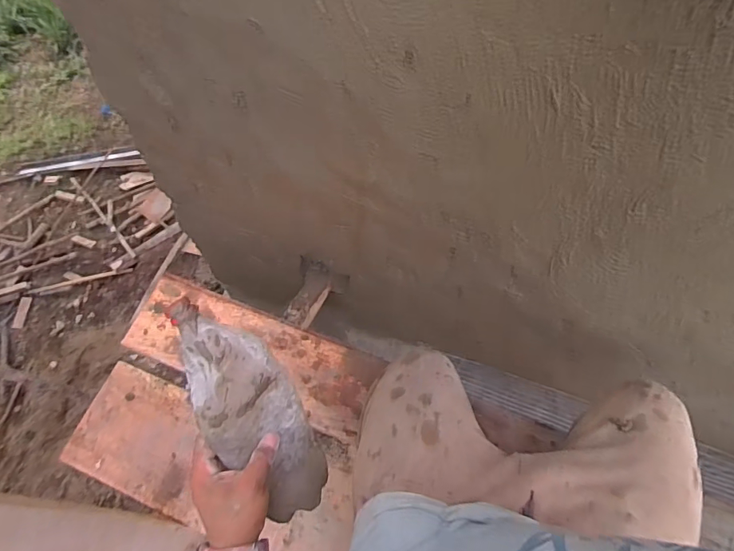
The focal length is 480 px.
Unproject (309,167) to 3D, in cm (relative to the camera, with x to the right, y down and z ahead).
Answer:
(-9.3, -17.3, 76.5)

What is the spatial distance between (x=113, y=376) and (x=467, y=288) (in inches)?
28.31

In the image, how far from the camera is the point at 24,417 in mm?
2258

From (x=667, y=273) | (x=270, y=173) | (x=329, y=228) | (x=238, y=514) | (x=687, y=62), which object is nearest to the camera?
(x=687, y=62)

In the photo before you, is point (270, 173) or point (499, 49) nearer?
point (499, 49)

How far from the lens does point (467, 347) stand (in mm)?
1135

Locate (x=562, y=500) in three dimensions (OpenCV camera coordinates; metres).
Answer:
(0.259, 0.297, 0.631)

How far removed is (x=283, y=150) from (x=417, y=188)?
0.222 metres

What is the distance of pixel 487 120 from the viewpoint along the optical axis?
0.553m

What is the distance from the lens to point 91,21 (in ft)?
2.171

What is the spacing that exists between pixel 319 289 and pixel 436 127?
0.608m

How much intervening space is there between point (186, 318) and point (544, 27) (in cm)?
44.8

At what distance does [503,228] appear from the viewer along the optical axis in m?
0.710

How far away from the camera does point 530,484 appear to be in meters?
0.648

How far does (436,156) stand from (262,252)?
0.630 m

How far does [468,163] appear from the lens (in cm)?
62.7

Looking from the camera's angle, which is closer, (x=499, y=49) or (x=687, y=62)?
(x=687, y=62)

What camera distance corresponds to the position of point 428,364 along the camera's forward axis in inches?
31.67

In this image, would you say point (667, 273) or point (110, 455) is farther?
point (110, 455)

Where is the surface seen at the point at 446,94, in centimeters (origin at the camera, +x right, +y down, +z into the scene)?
(9.0, -20.4, 54.0)

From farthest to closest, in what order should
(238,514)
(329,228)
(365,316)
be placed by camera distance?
1. (365,316)
2. (329,228)
3. (238,514)

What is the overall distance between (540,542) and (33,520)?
0.525 m

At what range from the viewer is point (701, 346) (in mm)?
775
